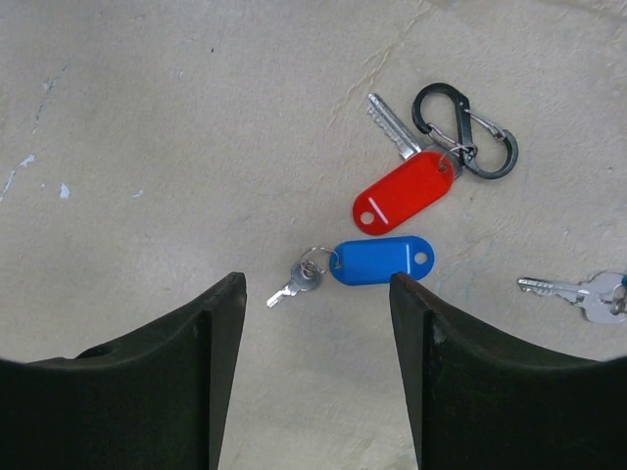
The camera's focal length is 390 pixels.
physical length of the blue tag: 50 mm.
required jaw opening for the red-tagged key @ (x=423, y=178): 21 mm.
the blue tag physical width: 21 mm.
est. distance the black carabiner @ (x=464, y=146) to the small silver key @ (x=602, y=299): 102 mm.
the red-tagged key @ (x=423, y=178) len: 49 mm.
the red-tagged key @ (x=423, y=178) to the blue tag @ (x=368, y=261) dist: 45 mm.
